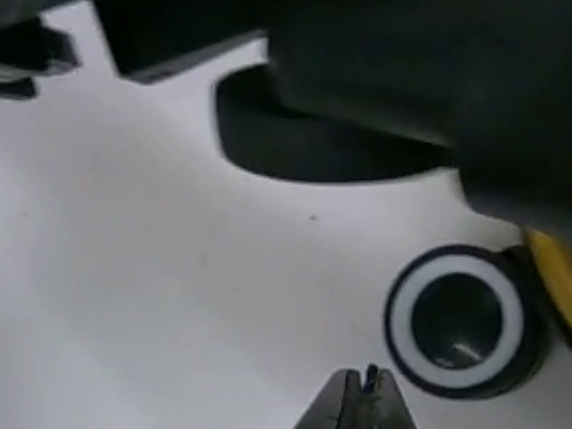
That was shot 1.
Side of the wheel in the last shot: right.
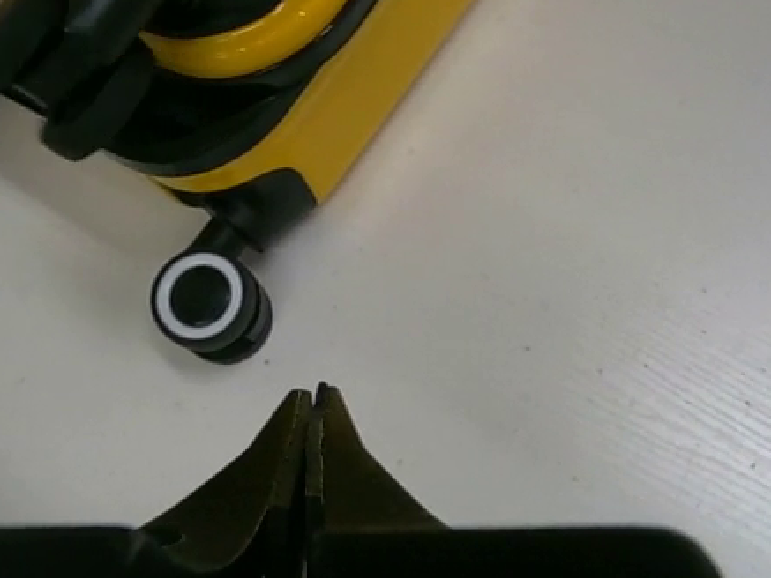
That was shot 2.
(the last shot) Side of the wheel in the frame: left.
